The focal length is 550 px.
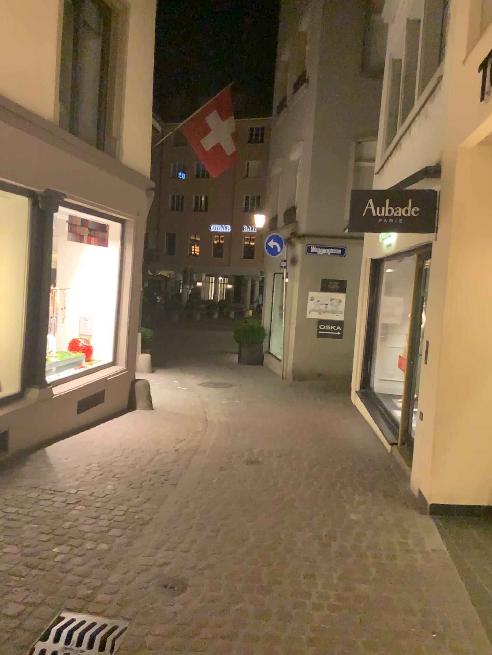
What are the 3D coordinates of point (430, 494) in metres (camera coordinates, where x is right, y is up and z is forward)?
(1.48, -1.39, 4.36)

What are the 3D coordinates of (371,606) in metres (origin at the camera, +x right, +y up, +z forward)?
(0.67, -1.53, 2.91)

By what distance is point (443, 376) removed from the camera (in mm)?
4281

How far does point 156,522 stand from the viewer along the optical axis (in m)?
3.85

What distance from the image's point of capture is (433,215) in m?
4.58

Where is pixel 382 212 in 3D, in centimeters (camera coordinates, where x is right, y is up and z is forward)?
(120, 95, 477)

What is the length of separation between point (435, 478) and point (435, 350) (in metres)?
1.02

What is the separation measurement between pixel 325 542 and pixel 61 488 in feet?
6.87

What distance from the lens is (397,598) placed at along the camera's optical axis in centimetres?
299

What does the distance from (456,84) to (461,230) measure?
1.04 metres

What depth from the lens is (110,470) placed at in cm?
484

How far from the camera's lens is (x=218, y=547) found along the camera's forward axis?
3.50 metres

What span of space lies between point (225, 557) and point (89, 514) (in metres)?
1.11

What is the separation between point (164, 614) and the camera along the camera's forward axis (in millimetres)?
2746

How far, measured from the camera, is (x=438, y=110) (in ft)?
13.8

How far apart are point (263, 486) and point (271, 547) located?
3.87ft

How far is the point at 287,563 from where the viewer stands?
335 centimetres
